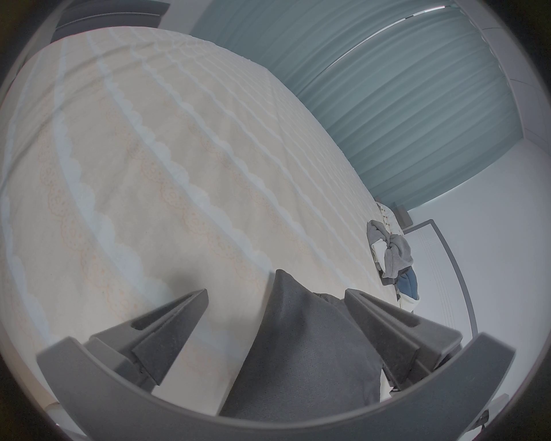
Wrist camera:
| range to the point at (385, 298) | 37 cm |
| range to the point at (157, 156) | 11 cm |
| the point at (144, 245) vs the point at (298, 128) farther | The point at (298, 128) |
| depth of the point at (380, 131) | 103 cm |
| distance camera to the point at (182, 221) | 10 cm |
